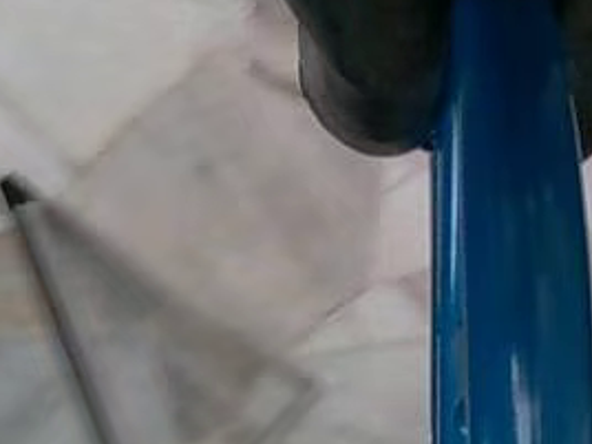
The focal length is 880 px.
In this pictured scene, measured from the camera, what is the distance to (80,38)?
79.8cm

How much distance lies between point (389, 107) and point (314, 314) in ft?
3.00

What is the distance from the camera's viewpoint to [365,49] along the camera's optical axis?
7.4cm

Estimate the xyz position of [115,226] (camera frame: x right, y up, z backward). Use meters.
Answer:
(-0.174, -0.003, -0.915)

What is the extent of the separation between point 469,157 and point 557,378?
0.02m

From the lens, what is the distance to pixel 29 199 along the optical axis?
890mm

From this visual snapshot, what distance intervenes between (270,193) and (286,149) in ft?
0.18

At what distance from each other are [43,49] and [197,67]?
13.1 cm

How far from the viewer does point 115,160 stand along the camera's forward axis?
0.87 metres

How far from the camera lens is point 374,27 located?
2.80 inches

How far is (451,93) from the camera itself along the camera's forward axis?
0.06 m

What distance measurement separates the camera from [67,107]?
84.0 centimetres

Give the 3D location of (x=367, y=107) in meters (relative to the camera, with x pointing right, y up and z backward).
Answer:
(0.008, 0.012, -0.094)

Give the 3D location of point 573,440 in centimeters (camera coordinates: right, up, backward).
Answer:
(1.9, -1.5, -5.8)

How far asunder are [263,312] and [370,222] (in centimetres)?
16.4

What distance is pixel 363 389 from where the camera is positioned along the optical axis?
1069mm

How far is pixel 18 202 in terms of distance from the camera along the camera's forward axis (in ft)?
2.88

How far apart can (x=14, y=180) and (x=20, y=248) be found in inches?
2.96
